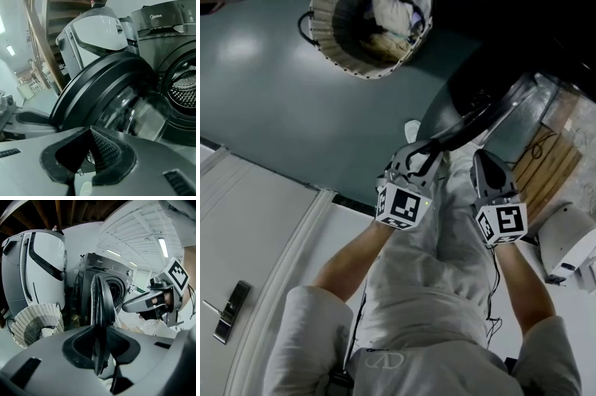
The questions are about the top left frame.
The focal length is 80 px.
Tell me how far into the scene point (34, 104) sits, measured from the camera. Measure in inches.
78.0 inches
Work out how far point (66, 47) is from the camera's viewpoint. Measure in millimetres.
644 millimetres
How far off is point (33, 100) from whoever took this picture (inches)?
90.9 inches
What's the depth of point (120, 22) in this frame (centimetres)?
78.9 centimetres
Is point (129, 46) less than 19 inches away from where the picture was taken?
nope
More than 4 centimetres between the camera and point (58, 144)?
yep
